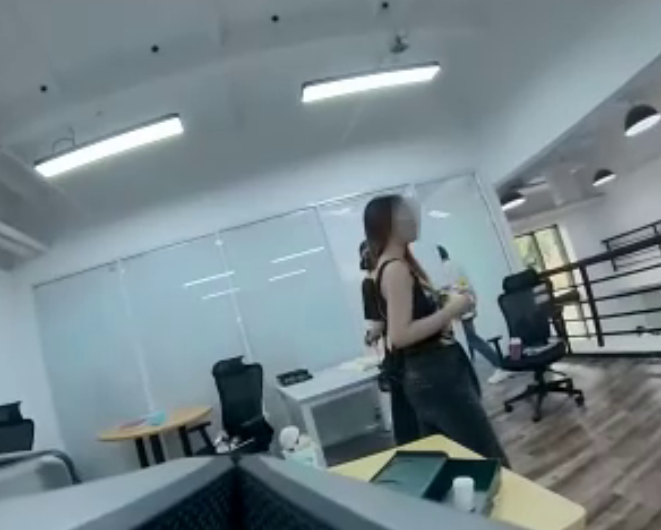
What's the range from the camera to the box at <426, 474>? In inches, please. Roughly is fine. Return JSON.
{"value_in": 27}
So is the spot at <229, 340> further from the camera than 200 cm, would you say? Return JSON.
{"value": true}
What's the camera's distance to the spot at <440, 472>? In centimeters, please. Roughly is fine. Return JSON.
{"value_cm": 68}
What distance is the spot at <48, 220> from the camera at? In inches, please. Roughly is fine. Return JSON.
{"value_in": 115}
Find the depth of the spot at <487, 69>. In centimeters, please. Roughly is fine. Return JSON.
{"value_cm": 344}
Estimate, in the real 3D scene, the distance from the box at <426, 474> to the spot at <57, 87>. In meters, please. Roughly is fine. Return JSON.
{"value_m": 3.47}
